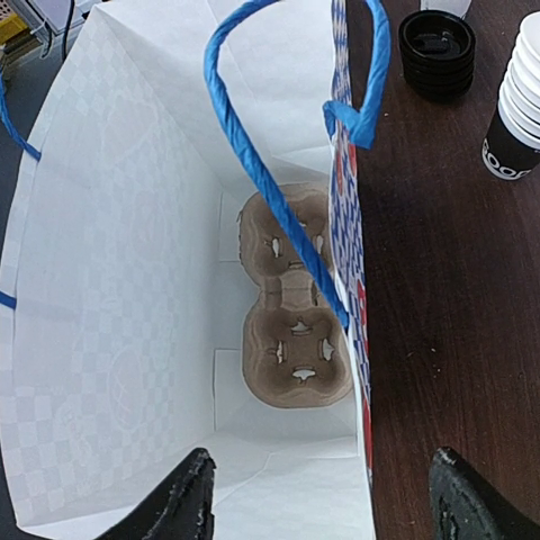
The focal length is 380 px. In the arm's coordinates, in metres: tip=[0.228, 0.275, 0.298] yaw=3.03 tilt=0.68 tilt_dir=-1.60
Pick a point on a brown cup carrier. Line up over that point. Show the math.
Brown cup carrier: pixel (296, 366)
Where the gripper would land: (341, 398)
Offset right in the image ≈ -0.047 m
Offset up in the image ≈ 0.031 m
Image right, in the arm's axes = (cos(yaw), sin(yaw)) = (cos(3.03), sin(3.03)) = (-0.994, 0.111)
Image up, in the arm's axes = (-sin(yaw), cos(yaw)) = (-0.111, -0.994)
Move = offset right × image right + offset up × image up = -0.047 × (-0.994, 0.111) + 0.031 × (-0.111, -0.994) = (0.043, -0.036) m
Target = tip + move = (0.228, 0.275) + (0.043, -0.036) = (0.271, 0.239) m
Distance to move = √(0.043² + (-0.036)²) = 0.056 m
Lined up before moving (within 0.02 m)? 0.056 ≥ 0.02, so no
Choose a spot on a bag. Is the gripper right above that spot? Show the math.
Bag: pixel (119, 362)
Where the gripper would land: (341, 398)
Offset right in the image ≈ -0.131 m
Offset up in the image ≈ 0.029 m
Image right, in the arm's axes = (cos(yaw), sin(yaw)) = (cos(3.03), sin(3.03)) = (-0.994, 0.111)
Image up, in the arm's axes = (-sin(yaw), cos(yaw)) = (-0.111, -0.994)
Move = offset right × image right + offset up × image up = -0.131 × (-0.994, 0.111) + 0.029 × (-0.111, -0.994) = (0.127, -0.043) m
Target = tip + move = (0.228, 0.275) + (0.127, -0.043) = (0.355, 0.232) m
Distance to move = √(0.127² + (-0.043)²) = 0.134 m
Lined up (within 0.02 m)? 0.134 ≥ 0.02, so no
